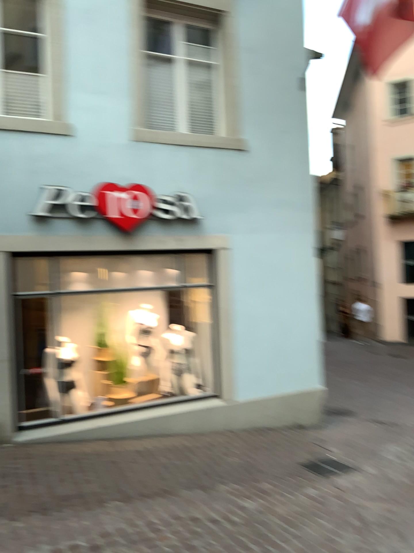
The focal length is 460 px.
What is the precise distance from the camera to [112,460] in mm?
4238

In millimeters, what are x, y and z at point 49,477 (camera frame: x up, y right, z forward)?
(-1683, -1275, 3748)

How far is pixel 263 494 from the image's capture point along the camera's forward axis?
379cm

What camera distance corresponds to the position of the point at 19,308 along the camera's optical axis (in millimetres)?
4574

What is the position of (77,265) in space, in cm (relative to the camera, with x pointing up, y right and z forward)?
(5, -137, 491)

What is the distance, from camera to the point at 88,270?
496 cm

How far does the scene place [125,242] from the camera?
4.90 meters

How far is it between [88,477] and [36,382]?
1.28m

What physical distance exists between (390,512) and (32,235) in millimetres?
4027

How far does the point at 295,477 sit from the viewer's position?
13.9 ft

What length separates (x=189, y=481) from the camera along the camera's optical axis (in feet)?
12.9

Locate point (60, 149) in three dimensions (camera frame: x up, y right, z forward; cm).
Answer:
(126, -151, 478)

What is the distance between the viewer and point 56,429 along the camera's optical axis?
473cm

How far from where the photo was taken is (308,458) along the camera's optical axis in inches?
190
